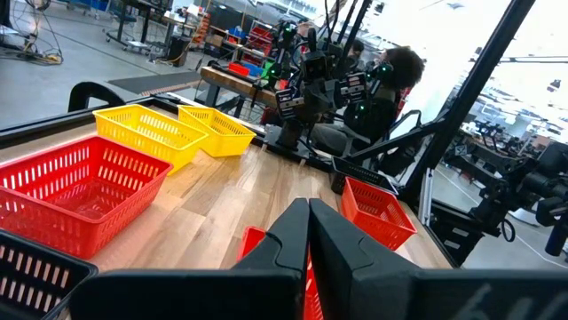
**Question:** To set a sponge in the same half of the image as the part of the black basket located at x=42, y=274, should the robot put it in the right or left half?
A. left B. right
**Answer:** A.

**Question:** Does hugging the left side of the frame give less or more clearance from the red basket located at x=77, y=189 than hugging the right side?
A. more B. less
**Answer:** B.

